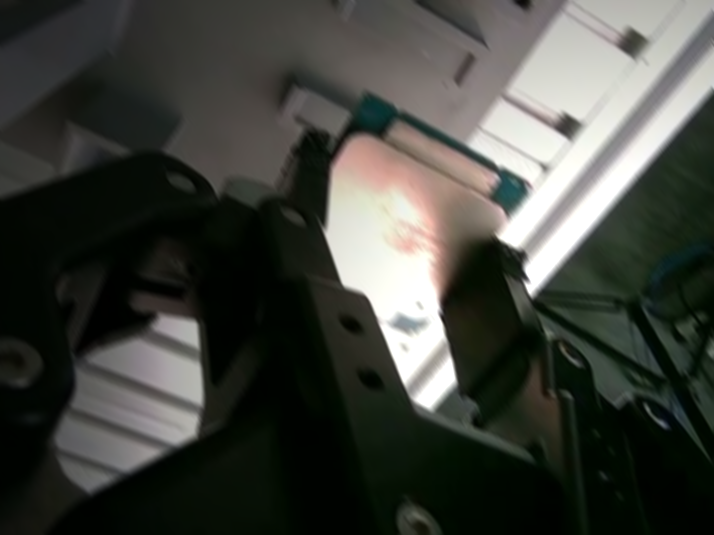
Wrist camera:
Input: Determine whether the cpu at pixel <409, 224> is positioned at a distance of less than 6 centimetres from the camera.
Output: no
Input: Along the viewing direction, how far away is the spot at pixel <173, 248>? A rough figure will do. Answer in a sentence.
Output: The camera sees the spot at pixel <173, 248> at a depth of 11 centimetres.
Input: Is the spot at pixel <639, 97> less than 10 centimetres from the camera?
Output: no
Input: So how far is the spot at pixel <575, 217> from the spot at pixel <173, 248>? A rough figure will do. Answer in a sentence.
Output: As the crow flies, the spot at pixel <575, 217> to the spot at pixel <173, 248> is 23 centimetres.
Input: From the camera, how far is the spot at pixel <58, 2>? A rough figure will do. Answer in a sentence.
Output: Seen from the camera, the spot at pixel <58, 2> lies at a depth of 18 centimetres.
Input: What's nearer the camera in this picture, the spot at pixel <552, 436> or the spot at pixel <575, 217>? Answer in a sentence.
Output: Of the spot at pixel <575, 217> and the spot at pixel <552, 436>, the one nearer the lens is the spot at pixel <552, 436>.
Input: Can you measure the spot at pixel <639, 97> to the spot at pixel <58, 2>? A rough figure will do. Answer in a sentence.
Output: The spot at pixel <639, 97> and the spot at pixel <58, 2> are 22 centimetres apart.
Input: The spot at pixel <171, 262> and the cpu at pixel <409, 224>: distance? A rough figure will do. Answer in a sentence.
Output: The real-world distance between the spot at pixel <171, 262> and the cpu at pixel <409, 224> is approximately 6 centimetres.
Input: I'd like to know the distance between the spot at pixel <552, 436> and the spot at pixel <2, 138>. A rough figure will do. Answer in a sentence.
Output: A string stretched from the spot at pixel <552, 436> to the spot at pixel <2, 138> would measure 26 centimetres.
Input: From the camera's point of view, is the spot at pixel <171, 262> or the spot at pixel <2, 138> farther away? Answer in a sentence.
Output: Of the spot at pixel <2, 138> and the spot at pixel <171, 262>, the one sitting further away is the spot at pixel <2, 138>.
